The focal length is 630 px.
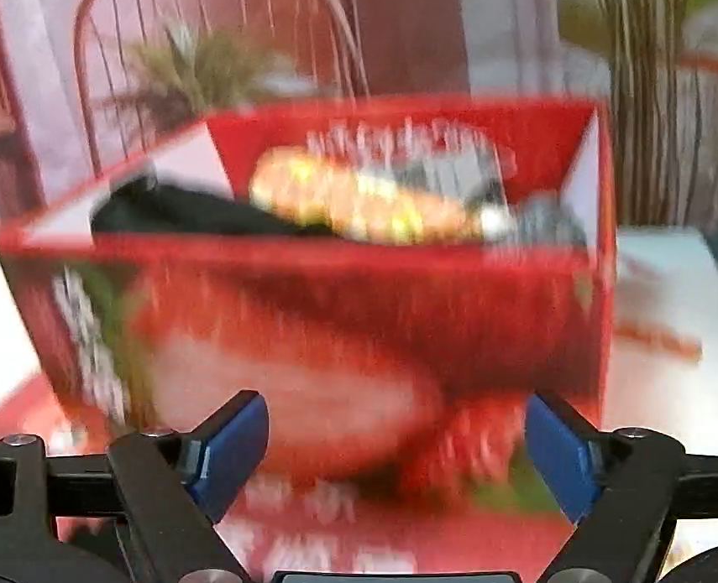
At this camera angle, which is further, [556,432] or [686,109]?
[686,109]

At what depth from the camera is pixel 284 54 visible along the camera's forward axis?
0.650 meters

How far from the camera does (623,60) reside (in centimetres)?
52.9

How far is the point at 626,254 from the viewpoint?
461 millimetres

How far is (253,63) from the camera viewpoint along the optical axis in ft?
2.189

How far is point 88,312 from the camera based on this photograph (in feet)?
0.959

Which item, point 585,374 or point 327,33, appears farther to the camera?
point 327,33

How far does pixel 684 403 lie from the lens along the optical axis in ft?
0.985

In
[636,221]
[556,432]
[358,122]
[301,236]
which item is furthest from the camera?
[636,221]

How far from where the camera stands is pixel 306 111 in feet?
1.464

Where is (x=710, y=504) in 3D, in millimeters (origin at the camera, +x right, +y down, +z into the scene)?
(51, 33, 78)

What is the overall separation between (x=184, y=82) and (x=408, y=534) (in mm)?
618

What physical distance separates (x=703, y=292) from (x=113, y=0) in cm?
72.1

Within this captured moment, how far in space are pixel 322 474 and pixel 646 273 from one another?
28.4 cm

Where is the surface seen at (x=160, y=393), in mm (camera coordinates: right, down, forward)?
(-100, 52, 303)

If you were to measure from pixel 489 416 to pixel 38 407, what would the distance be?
1.040 ft

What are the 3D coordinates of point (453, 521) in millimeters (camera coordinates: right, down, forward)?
(41, 104, 267)

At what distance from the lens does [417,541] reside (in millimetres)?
261

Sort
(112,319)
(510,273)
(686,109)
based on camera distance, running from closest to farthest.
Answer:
(510,273) → (112,319) → (686,109)

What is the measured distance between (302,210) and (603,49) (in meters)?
0.370

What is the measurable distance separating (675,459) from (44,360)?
343 mm

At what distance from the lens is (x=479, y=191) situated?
0.424 metres

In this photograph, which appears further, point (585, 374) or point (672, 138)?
point (672, 138)
